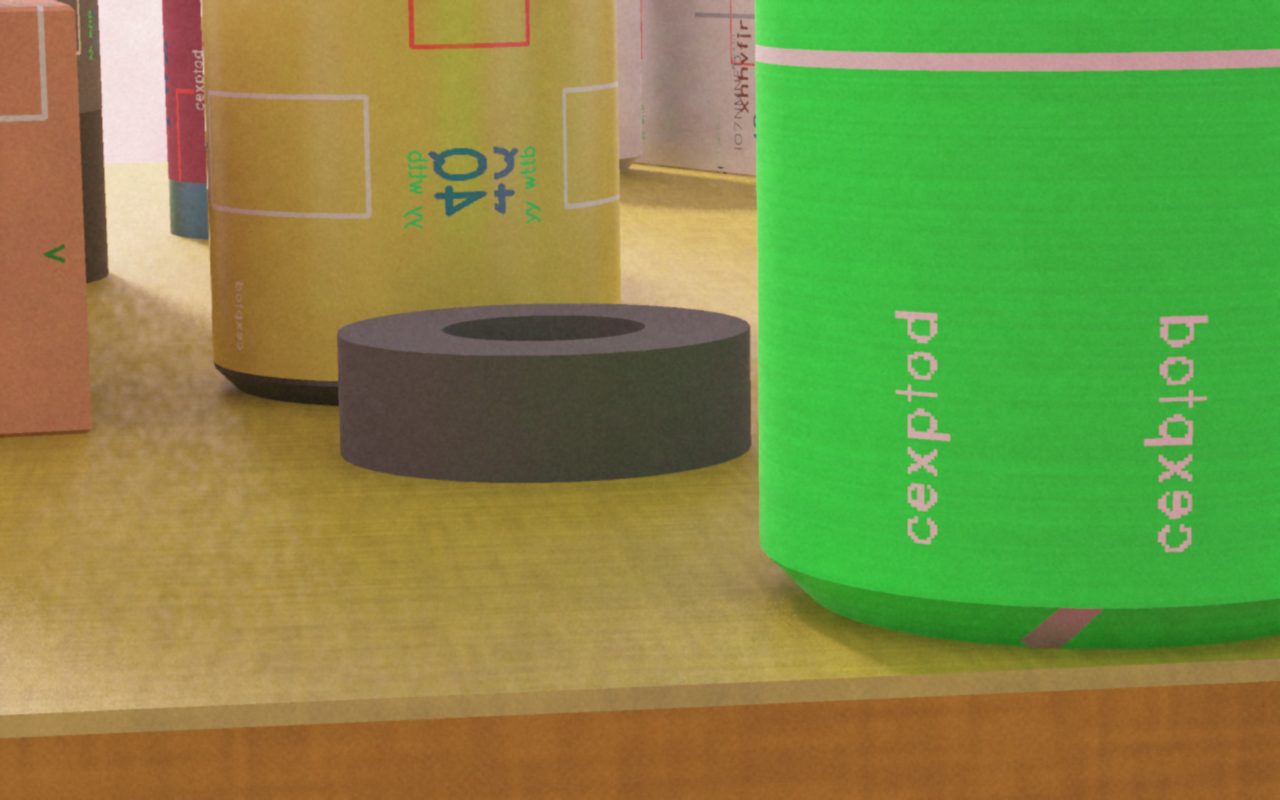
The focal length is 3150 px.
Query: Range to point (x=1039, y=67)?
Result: About 34 centimeters
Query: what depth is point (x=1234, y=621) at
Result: About 35 centimeters
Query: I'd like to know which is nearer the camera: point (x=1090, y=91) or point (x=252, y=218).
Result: Point (x=1090, y=91)
